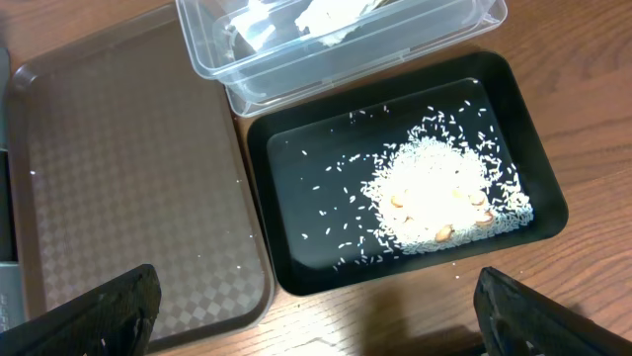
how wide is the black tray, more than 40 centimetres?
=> no
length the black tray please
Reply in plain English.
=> close to 28.3 centimetres
